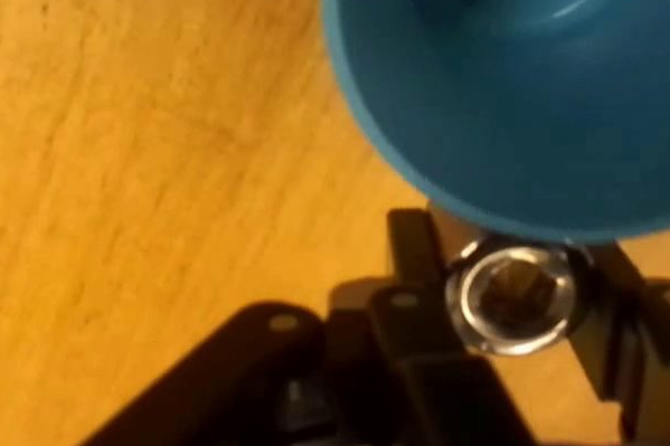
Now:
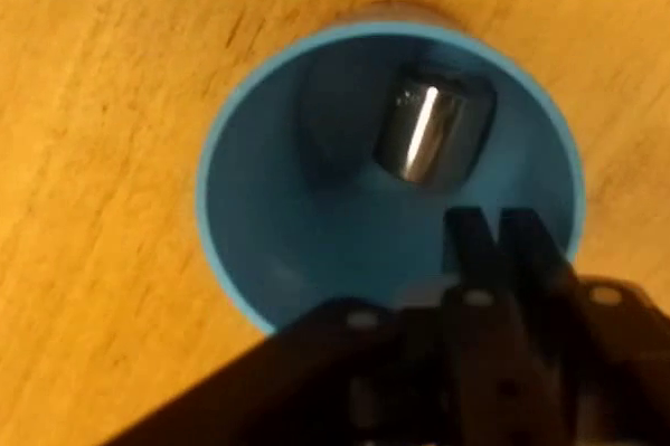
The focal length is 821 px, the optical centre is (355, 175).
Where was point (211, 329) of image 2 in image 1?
[198, 272]
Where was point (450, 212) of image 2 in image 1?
moved
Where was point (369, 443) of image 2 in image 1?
on the gripper
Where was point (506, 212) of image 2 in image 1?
moved
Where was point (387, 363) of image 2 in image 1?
on the gripper
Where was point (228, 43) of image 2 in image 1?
out of view
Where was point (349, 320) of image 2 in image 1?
on the gripper
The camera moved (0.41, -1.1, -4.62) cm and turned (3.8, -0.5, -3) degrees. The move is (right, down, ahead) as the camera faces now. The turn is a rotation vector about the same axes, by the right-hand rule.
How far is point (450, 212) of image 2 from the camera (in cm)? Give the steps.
In image 1: it moved, so can't triangulate
Estimated depth ≈ 16.5 cm
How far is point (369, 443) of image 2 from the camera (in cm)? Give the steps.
In image 1: it moves with the camera, so can't triangulate
Estimated depth ≈ 12.1 cm
